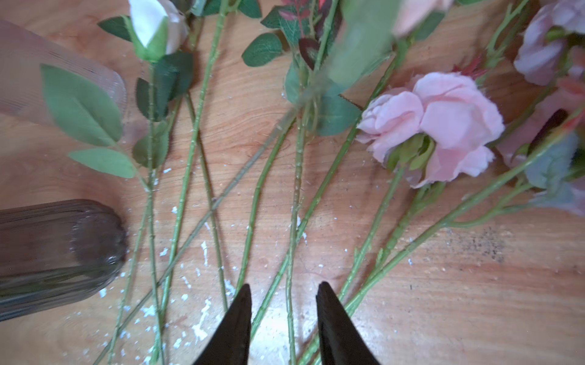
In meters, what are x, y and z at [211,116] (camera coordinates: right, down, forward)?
(-0.080, -0.060, 0.221)

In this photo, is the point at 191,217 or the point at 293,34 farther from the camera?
the point at 191,217

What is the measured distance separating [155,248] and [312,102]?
0.731 feet

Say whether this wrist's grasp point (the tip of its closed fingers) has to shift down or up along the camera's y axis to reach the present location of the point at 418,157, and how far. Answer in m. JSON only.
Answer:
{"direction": "up", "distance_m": 0.062}

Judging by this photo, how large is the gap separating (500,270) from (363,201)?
3.92 inches

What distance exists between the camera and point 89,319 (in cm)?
24.7

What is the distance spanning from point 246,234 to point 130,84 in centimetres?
23.4

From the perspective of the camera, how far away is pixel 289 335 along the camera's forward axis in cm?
17.7

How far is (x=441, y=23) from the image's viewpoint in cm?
16.6

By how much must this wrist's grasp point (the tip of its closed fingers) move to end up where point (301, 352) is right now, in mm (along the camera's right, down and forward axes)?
(14, 92, 81)

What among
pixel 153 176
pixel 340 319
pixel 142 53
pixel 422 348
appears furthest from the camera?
pixel 153 176

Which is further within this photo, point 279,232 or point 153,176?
point 153,176

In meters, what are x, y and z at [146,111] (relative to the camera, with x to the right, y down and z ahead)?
(-0.155, -0.068, 0.227)

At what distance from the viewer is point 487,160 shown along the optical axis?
0.387 feet

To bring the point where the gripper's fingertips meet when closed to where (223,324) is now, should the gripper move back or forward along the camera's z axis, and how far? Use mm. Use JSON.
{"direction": "back", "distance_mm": 25}

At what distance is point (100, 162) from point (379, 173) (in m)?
0.261

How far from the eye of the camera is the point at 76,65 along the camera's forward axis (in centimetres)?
21.9

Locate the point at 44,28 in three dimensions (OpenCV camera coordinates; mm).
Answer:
(-380, -219, 322)

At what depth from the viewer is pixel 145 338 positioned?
222mm

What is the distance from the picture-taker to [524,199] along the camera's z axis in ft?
0.469

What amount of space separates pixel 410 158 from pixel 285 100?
0.119 m

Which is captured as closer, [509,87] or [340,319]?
[340,319]

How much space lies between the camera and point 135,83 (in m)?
0.257

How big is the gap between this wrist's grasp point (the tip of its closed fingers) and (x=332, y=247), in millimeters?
91

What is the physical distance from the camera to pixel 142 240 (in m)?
0.234

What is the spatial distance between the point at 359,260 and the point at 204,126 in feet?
0.638

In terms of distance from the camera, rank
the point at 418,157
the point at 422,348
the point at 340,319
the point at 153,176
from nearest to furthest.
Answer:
1. the point at 340,319
2. the point at 418,157
3. the point at 422,348
4. the point at 153,176
